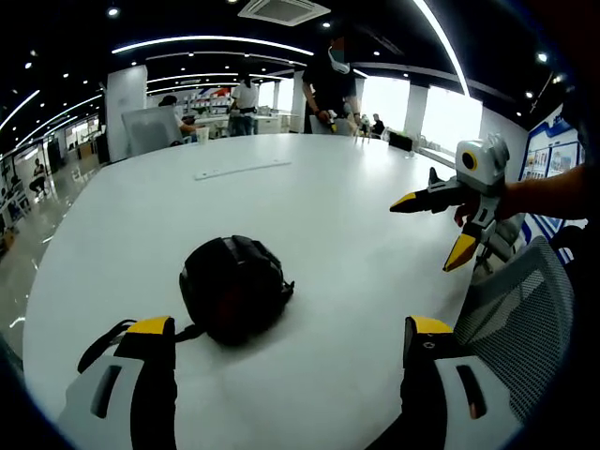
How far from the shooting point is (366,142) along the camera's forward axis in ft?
4.44

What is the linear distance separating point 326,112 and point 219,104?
498.3cm

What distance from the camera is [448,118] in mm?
3168

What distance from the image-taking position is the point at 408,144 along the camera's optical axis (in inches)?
56.57

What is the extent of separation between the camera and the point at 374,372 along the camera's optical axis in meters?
0.14

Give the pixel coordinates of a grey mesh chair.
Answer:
(525, 320)

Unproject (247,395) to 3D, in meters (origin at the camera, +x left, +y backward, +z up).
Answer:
(0.040, -0.116, -0.138)

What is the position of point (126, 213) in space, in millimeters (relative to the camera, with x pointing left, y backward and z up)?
(369, -311, 32)

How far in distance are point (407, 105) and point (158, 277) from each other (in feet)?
19.11

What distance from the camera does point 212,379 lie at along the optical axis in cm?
12.1

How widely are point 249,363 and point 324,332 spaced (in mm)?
80

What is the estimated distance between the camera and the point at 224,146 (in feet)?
2.67

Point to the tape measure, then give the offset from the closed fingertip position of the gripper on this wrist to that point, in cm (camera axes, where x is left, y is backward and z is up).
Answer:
(232,286), offset (4.7, -1.3, 1.8)

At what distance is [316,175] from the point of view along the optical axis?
0.55 m

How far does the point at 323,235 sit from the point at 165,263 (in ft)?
0.79

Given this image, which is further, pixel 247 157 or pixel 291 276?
pixel 247 157

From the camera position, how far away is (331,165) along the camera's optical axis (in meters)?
0.66

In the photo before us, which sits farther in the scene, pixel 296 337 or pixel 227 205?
pixel 227 205

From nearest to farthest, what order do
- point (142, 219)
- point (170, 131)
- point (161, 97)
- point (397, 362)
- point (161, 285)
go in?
point (397, 362) → point (161, 285) → point (142, 219) → point (170, 131) → point (161, 97)
